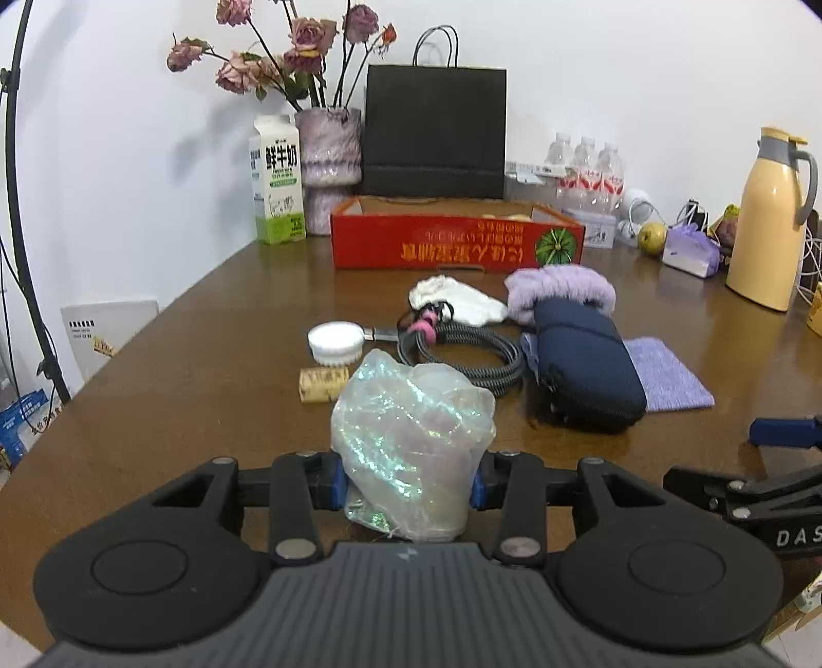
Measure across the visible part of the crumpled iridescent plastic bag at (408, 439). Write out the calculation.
Actual size ≈ 5.8 cm
Edge pixels: (378, 530), (434, 363)
Size in the image = √((434 - 378)² + (530 - 363)²) = 176 px
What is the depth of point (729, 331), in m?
0.34
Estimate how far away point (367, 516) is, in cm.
11.3
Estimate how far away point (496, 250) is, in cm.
46.0
